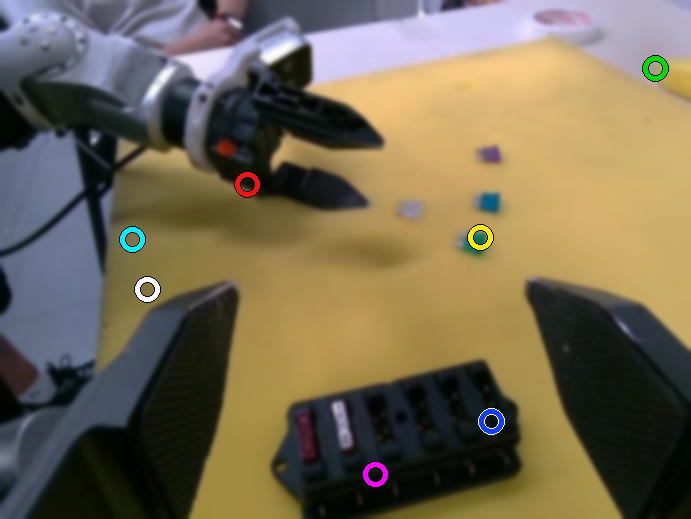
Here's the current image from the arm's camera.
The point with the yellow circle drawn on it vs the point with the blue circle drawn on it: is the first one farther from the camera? yep
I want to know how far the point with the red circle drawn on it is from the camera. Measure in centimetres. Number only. 28.9
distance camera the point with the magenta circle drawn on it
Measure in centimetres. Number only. 16.0
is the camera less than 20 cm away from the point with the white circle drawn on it nope
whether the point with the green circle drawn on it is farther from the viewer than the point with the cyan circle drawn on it yep
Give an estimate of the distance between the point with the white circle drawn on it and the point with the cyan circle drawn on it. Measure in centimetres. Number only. 5.5
